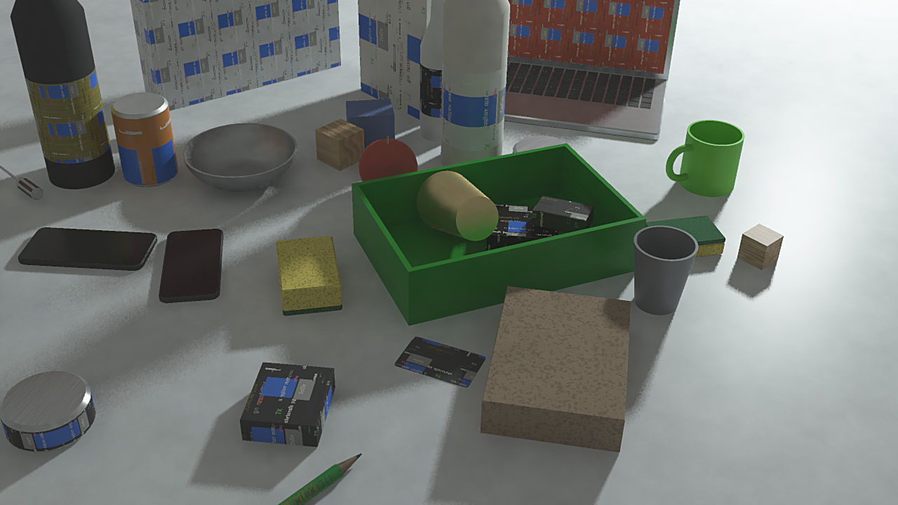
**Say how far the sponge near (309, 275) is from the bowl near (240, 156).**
Approximately 0.4 m.

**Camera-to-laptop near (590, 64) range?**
Roughly 1.7 m.

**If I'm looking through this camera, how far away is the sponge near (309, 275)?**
1.1 m, roughly.

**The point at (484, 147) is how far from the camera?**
Depth: 1.4 m.

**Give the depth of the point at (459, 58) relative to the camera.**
It's about 1.3 m away.

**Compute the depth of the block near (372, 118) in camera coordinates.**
Depth: 1.4 m.

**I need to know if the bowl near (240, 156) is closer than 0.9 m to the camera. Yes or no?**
no

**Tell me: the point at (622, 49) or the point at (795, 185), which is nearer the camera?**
The nearer one is the point at (795, 185).

